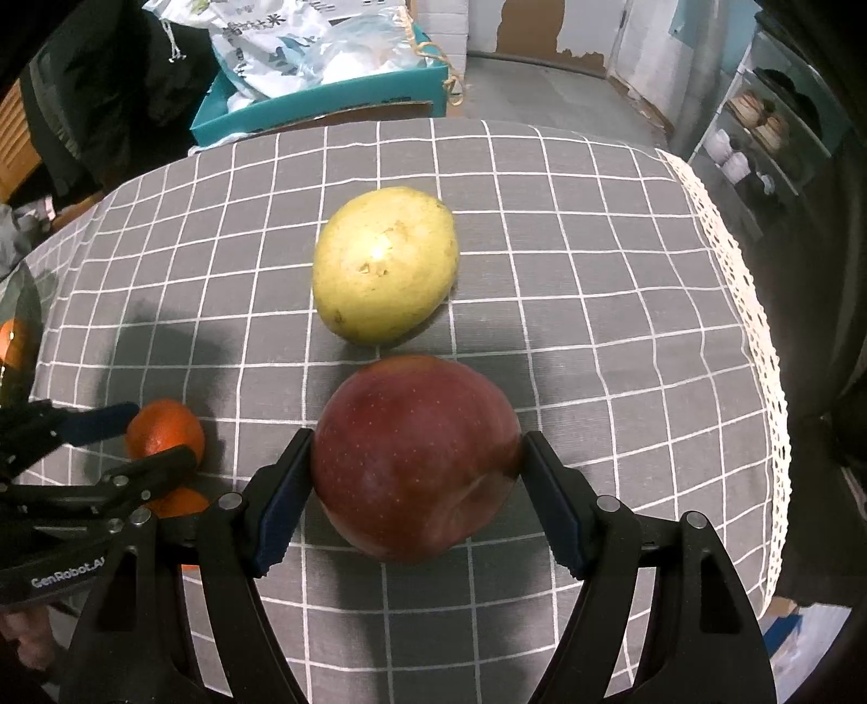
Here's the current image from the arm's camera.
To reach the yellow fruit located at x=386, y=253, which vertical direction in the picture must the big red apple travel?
up
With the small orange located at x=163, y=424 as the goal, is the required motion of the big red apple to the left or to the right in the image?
left
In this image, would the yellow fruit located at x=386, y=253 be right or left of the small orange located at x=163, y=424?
right
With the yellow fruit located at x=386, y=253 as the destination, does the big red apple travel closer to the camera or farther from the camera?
farther
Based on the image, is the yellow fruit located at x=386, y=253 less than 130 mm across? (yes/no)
yes
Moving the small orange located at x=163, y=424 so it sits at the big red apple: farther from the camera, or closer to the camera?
closer
